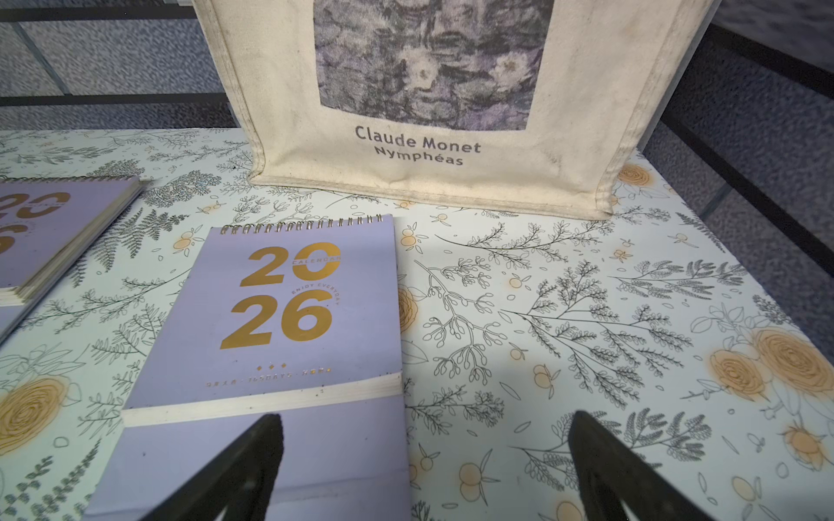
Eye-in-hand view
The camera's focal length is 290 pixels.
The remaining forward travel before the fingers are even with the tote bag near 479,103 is 184 millimetres.
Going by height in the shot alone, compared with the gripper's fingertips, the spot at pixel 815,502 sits lower.
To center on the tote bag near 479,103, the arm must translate right.
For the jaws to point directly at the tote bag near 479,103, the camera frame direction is up.
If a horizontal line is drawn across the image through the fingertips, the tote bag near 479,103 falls above it.
